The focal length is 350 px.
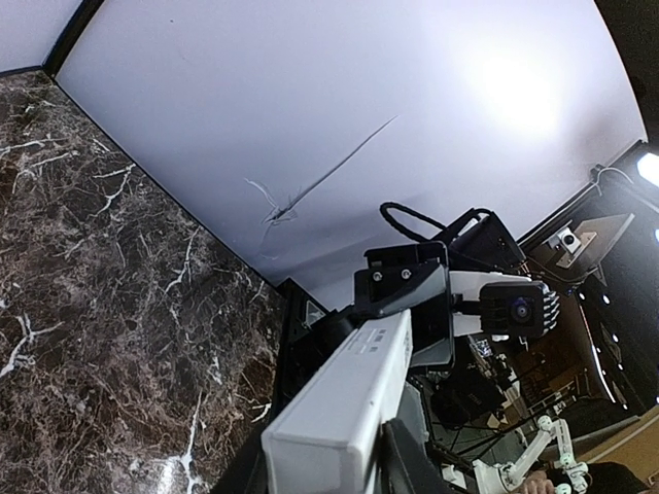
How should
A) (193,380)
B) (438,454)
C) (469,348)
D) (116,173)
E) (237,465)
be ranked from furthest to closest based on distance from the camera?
(469,348) > (438,454) > (116,173) > (193,380) > (237,465)

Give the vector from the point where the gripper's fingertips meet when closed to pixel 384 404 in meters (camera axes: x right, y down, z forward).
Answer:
(0.016, -0.008, 0.004)

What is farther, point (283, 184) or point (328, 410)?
point (283, 184)

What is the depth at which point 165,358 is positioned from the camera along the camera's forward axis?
40.5 centimetres

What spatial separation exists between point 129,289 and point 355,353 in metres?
0.396

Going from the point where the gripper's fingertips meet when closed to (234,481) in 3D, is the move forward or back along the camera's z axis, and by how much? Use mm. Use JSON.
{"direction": "back", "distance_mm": 30}

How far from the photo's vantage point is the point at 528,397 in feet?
12.439

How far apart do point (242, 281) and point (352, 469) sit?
1.969 ft

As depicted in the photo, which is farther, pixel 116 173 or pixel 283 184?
pixel 283 184

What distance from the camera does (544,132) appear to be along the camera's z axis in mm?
618

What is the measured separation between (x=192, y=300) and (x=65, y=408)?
26.8 cm

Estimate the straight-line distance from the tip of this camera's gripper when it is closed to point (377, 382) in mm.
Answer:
21

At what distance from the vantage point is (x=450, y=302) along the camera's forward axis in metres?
0.244

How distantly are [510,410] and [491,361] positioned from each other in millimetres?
753

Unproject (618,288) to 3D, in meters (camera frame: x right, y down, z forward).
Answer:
(4.105, 0.555, 3.662)

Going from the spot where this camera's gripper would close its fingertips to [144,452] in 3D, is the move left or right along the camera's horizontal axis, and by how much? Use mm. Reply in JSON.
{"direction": "left", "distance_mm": 189}

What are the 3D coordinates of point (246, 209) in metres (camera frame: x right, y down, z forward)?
(-0.153, -0.080, 0.714)

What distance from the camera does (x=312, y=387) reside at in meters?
0.099

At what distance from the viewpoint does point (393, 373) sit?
122 millimetres

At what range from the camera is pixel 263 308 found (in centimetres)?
64.6

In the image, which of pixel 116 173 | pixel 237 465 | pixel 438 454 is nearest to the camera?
pixel 237 465

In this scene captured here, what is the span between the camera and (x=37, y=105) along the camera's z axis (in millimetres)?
431

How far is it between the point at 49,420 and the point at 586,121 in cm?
102.1

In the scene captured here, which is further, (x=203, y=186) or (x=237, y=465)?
(x=203, y=186)

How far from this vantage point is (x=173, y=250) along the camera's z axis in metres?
0.541

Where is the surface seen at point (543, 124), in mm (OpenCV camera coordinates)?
(466, -261, 610)

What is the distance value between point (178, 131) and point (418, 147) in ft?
1.538
